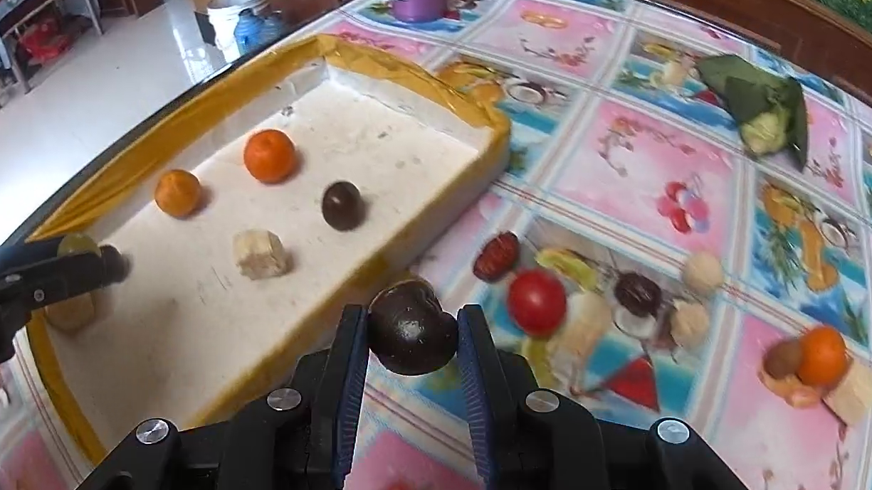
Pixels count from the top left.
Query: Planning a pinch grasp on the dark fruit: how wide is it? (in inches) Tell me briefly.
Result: Around 0.9 inches across.
